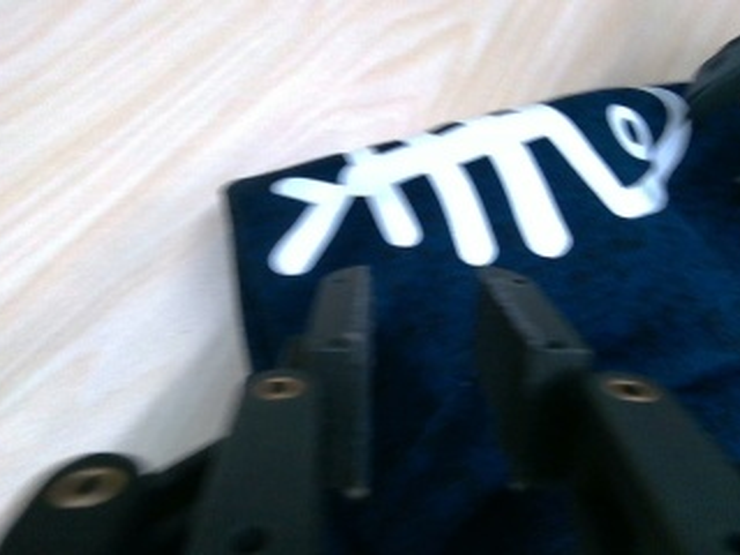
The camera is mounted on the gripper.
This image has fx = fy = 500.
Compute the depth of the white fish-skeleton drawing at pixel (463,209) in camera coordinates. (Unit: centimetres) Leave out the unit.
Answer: 17.4
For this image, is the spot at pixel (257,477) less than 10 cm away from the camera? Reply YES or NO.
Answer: YES
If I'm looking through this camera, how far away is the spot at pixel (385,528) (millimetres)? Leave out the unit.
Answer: 133
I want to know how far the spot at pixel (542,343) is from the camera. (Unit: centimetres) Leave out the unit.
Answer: 7.6
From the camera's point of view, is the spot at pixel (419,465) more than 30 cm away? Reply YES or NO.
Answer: NO
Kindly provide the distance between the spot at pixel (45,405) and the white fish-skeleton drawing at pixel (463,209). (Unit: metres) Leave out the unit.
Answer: 0.144
